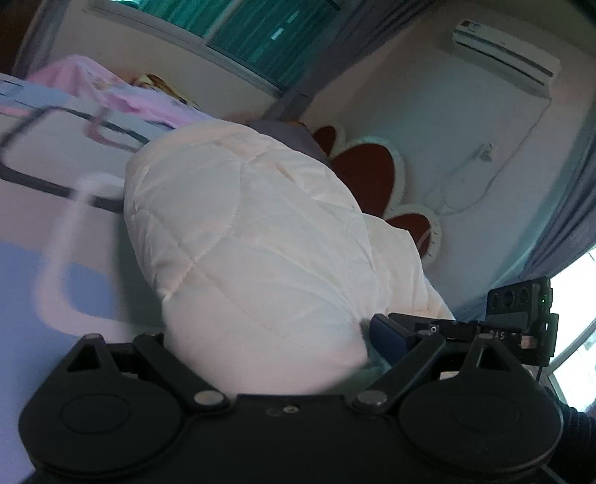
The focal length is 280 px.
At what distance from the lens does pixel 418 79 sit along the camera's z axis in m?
1.547

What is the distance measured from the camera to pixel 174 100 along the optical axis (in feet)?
2.339

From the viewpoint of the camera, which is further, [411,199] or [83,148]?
[411,199]

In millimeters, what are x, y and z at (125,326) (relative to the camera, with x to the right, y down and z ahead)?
(-124, 55, 172)

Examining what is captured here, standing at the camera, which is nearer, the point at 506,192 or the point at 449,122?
the point at 506,192

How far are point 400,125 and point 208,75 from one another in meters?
1.323

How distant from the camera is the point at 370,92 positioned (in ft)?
6.038

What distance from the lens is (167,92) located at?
46.24 inches

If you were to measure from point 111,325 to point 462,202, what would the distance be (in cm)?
156.6

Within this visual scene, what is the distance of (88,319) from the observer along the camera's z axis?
0.152 metres

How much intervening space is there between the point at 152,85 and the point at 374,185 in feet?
4.629

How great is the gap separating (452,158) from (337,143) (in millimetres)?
852

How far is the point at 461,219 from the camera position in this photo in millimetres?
1278

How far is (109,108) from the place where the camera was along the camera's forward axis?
41.3 cm

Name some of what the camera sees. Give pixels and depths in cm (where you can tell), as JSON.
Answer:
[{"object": "bed sheet", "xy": [44, 223]}, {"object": "red flower headboard", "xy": [368, 171], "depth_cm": 168.0}, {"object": "air conditioner", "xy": [506, 56]}, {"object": "white quilted puffer jacket", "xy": [253, 238]}]

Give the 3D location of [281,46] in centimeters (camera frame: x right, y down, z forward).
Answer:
(-8.4, -144.8, 155.6)

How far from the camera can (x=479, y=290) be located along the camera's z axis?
1.149 metres

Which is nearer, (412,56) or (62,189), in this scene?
(62,189)
